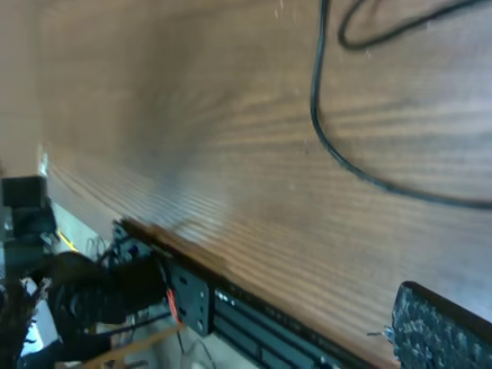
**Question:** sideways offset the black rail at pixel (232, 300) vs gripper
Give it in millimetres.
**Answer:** right 14 millimetres

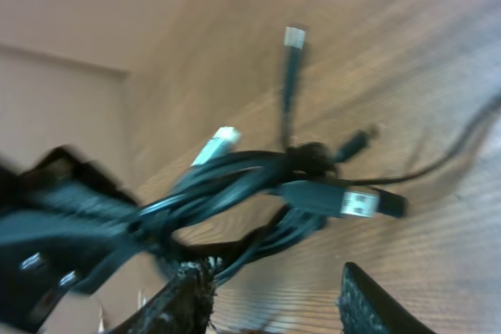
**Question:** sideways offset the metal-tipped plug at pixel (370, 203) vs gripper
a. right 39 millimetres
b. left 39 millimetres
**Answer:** a

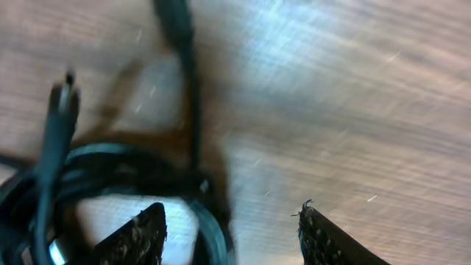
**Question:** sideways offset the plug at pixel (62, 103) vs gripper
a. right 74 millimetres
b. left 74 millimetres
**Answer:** b

